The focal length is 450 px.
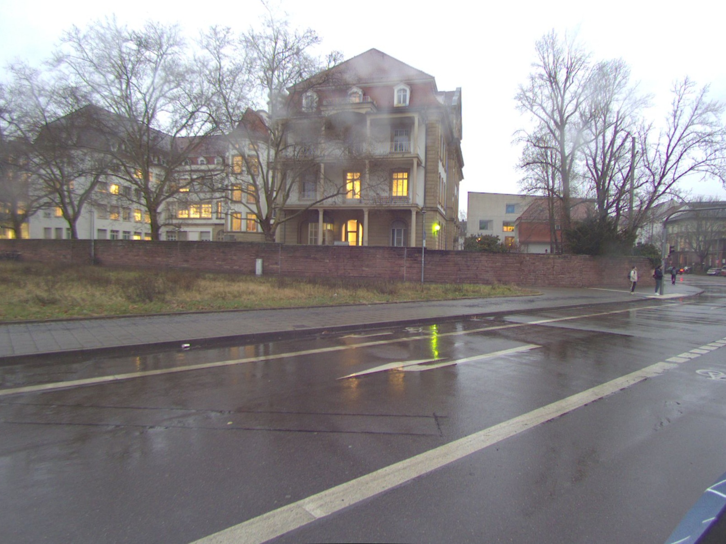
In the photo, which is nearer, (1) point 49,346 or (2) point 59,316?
(1) point 49,346

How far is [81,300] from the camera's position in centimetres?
1111

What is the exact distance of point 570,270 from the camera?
32.0 metres

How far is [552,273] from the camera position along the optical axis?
31.5 meters

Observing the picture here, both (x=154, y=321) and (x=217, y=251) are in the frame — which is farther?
(x=217, y=251)

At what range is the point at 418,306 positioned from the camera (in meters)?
15.0

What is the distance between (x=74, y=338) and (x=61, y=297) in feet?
13.2

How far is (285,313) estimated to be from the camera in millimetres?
12009

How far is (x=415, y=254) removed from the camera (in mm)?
30604

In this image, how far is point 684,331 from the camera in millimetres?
11486

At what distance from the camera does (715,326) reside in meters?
12.5

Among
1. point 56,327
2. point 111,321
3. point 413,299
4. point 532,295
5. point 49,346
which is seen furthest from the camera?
point 532,295

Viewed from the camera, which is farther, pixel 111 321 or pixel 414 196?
pixel 414 196

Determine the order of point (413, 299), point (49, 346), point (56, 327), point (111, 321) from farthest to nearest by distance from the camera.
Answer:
point (413, 299) > point (111, 321) > point (56, 327) > point (49, 346)

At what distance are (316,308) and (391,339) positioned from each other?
4469mm

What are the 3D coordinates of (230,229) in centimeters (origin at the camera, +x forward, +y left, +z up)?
(6942, 2047, 640)

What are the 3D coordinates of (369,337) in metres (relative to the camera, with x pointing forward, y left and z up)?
(9.49, -0.14, -1.33)

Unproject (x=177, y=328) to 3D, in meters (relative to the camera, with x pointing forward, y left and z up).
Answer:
(9.17, 3.78, -1.11)

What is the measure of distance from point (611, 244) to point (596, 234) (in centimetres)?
121

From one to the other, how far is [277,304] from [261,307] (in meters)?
0.63

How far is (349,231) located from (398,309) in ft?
105

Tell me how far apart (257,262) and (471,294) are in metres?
18.5

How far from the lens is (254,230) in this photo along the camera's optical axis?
69.9 meters
